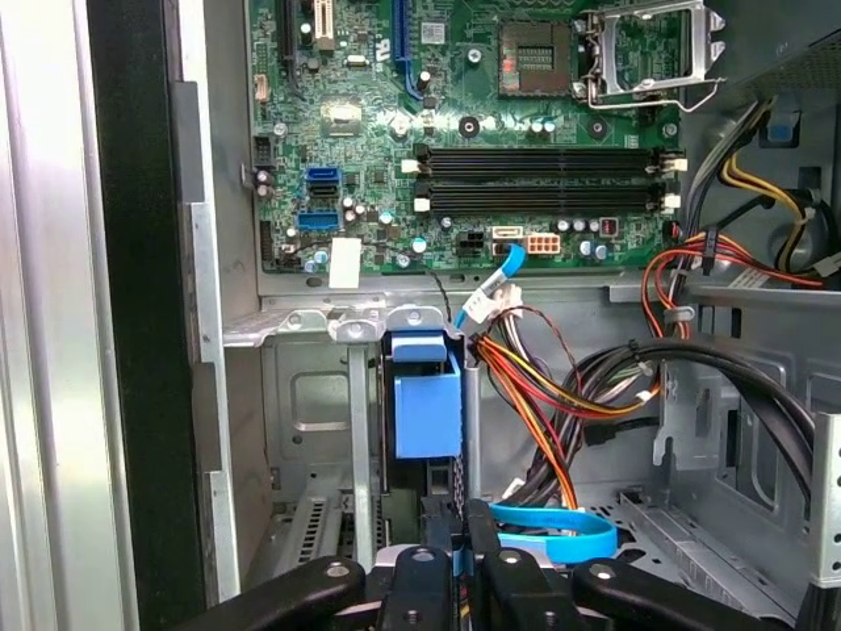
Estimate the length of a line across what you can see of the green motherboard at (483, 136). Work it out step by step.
True size: about 24.3 cm
Endpoints: (254, 136), (678, 136)
Apparent size = 678 - 254 = 424 px
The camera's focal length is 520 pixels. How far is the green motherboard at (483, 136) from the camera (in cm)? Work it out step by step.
Distance = focal length * true size / apparent size = 520 * 24.3 / 424 = 29.8 cm
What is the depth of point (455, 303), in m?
0.311
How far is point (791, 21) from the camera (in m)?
0.231
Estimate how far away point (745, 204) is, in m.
0.320
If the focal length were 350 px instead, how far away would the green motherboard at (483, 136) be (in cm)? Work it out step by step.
Distance = focal length * true size / apparent size = 350 * 24.3 / 424 = 20.1 cm
